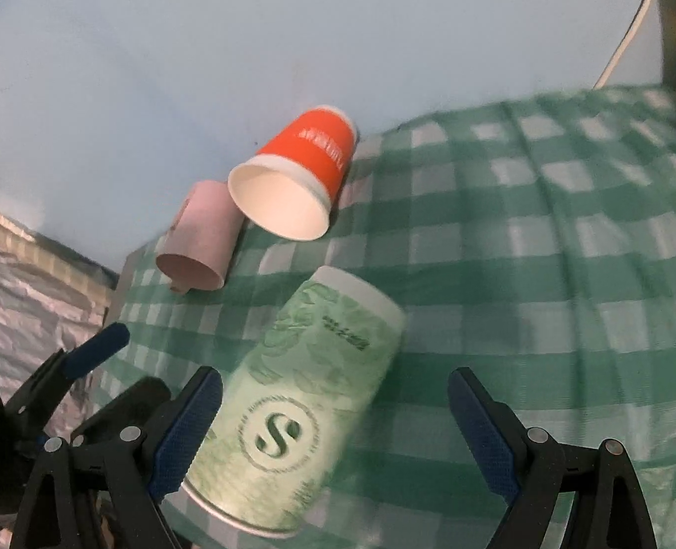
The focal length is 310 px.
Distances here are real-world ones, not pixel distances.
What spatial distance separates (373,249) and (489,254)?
0.08 m

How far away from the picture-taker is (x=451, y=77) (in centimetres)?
21.8

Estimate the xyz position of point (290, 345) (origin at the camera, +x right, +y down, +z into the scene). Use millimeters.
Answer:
(-21, 32, 134)

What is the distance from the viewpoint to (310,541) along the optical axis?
0.14 m

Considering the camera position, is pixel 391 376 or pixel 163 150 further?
pixel 163 150

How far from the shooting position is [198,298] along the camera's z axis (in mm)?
308

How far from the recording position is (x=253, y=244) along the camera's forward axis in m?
0.30

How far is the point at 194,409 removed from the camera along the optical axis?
0.272 ft

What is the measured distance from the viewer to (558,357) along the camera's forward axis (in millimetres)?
127

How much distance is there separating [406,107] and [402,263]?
162 millimetres

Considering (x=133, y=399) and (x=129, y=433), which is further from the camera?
(x=133, y=399)

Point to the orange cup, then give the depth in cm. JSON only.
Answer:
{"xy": [297, 165], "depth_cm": 20.5}

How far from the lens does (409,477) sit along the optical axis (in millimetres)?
137

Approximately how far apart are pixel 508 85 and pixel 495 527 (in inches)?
13.08

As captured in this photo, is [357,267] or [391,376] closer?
[391,376]

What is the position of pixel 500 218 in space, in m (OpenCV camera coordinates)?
(0.108, -0.038, 0.181)

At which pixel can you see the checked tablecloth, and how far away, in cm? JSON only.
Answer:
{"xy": [545, 245], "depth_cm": 15.7}

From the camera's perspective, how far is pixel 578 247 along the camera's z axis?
14.3cm

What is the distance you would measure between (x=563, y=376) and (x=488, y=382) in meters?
0.04
